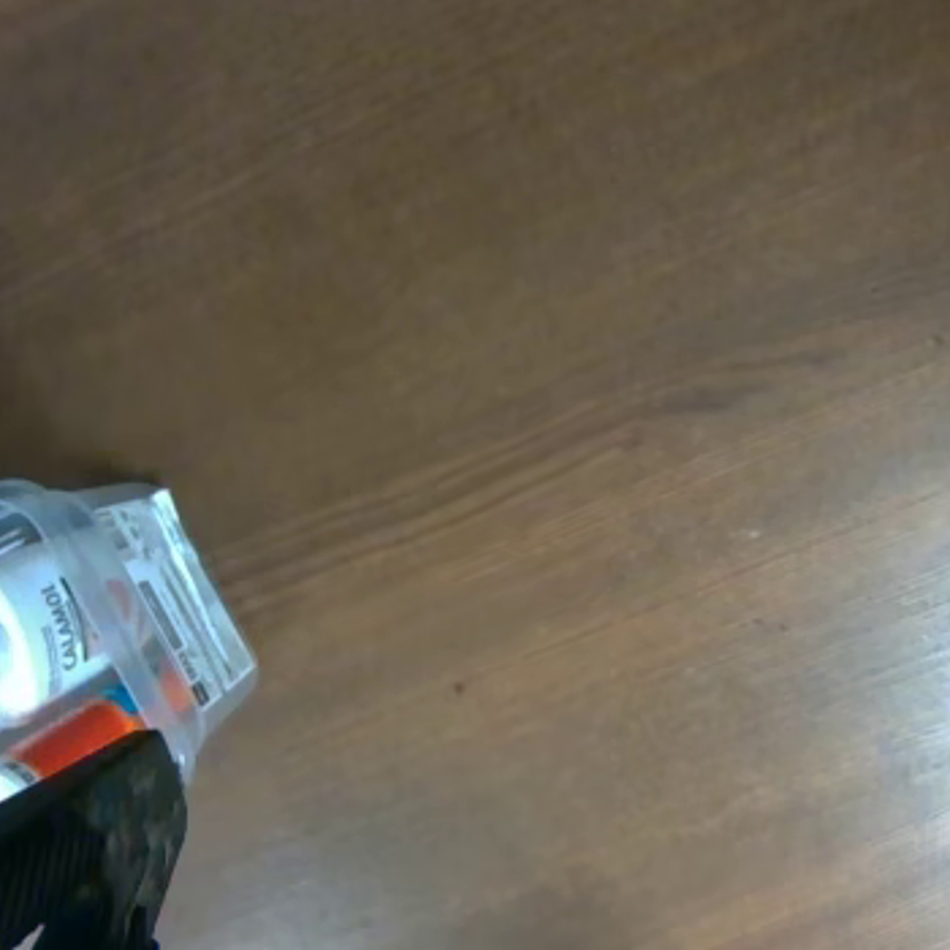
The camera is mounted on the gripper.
I'm aiming for the white bottle @ (9,652): left or right from here?
1: left
2: right
1
What advance is still needed to bring the fingertips level with the white bottle @ (9,652)?
1: 0.039 m
2: 0.084 m
3: 0.180 m
3
